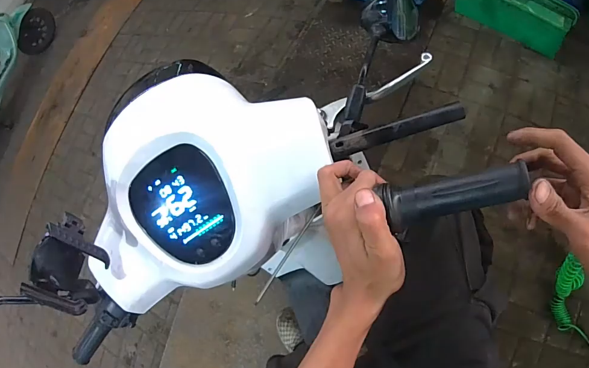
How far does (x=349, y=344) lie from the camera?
330 mm

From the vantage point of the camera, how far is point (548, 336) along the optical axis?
3.385ft

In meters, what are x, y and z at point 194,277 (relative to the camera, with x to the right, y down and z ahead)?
(-0.117, 0.104, 0.411)

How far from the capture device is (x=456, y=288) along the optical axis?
0.474 m

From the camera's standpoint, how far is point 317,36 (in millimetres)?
1741

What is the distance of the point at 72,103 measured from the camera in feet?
7.438

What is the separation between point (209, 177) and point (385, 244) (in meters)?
0.202

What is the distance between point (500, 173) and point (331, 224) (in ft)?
0.510

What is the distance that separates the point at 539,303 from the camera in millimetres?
1078

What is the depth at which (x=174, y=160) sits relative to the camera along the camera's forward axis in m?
0.393

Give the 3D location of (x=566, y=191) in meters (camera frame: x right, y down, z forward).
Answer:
(0.251, -0.001, 0.280)

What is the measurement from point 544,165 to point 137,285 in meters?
0.462

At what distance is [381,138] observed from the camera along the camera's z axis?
39.8 cm

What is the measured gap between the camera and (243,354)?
1.337 m

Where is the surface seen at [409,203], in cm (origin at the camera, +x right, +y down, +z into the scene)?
(9.5, 1.6, 30.0)

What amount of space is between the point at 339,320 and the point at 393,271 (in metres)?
0.076

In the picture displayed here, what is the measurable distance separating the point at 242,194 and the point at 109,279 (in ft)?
0.697
